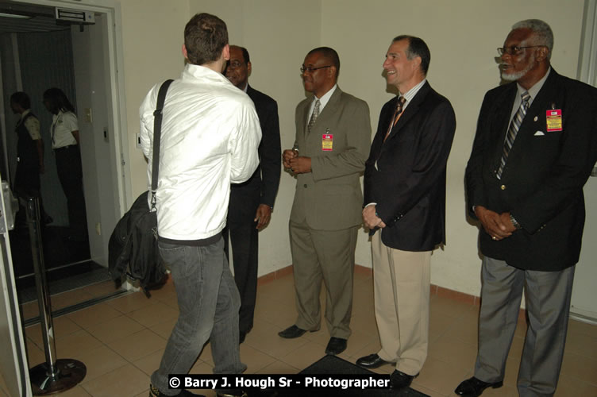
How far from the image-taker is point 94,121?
3838 mm

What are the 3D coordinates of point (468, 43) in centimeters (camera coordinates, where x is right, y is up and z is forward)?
(130, 118, 329)

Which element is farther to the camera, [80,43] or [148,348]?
[80,43]

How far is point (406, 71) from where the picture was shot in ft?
7.55

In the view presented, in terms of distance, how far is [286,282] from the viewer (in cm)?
403

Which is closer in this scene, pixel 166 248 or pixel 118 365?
pixel 166 248

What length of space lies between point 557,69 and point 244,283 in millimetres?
2571

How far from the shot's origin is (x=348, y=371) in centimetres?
255

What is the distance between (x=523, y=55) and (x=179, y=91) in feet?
5.38

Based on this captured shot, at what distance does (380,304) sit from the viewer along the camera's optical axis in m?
2.57

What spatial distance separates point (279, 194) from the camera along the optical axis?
3971 millimetres

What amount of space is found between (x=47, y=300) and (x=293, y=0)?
3063 millimetres

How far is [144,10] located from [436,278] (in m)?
3.26

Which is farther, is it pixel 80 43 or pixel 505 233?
pixel 80 43

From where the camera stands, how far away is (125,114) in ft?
11.2

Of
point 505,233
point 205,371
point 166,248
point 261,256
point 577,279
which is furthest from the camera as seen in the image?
point 261,256

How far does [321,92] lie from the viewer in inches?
109

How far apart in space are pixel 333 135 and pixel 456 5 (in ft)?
5.27

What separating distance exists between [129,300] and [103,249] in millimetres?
847

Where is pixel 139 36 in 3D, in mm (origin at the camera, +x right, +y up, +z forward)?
(-1246, 1271, 3379)

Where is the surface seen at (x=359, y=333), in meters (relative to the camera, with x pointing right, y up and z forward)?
(0.43, -0.95, 3.06)

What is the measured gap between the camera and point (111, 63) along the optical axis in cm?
331

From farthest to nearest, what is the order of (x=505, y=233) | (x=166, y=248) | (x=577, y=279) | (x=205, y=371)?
(x=577, y=279) > (x=205, y=371) > (x=505, y=233) > (x=166, y=248)
